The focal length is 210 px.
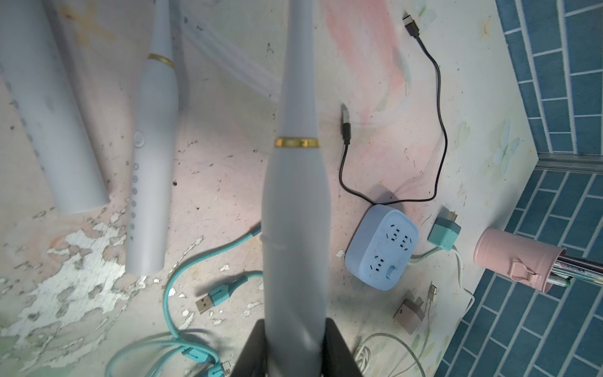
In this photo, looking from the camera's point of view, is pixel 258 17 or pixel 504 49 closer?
pixel 258 17

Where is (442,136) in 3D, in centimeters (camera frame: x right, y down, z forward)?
(22.8, -9.4, 32.4)

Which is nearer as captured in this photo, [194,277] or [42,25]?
[42,25]

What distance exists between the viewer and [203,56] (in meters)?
0.16

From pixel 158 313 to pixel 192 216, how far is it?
86 mm

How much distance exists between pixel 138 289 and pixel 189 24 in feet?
0.63

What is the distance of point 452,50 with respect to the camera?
286 millimetres

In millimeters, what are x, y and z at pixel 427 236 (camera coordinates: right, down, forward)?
(237, 57, 374)

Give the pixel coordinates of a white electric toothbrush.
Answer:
(295, 213)

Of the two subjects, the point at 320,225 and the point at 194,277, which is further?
the point at 194,277

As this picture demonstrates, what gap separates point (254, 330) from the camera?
84mm

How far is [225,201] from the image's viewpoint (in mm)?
189

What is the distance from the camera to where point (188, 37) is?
0.15 m

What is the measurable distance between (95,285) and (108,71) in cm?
14.1

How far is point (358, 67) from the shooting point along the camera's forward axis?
0.729 ft

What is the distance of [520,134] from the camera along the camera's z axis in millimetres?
456

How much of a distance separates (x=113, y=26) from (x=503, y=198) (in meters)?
0.71

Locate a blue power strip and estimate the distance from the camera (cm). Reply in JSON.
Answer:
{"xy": [382, 248], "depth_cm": 26.7}

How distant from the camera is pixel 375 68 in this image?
233mm
